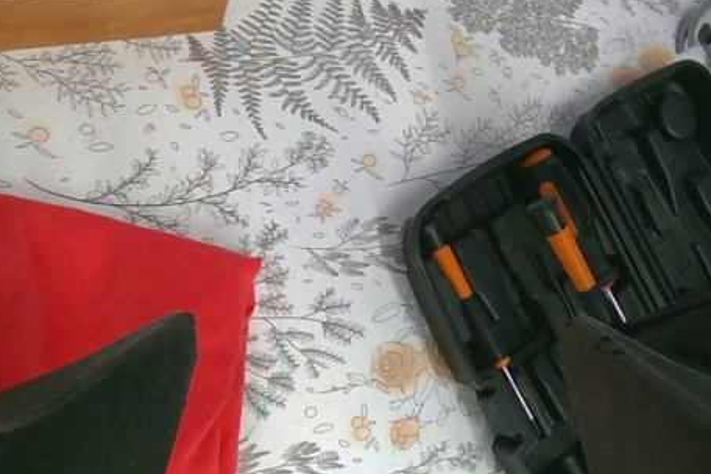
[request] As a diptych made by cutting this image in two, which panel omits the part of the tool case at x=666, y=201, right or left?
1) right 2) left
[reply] 2)
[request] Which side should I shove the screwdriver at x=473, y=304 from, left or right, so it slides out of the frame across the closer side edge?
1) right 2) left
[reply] 2)
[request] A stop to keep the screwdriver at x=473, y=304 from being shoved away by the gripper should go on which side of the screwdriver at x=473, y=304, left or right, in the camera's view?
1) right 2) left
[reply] 1)
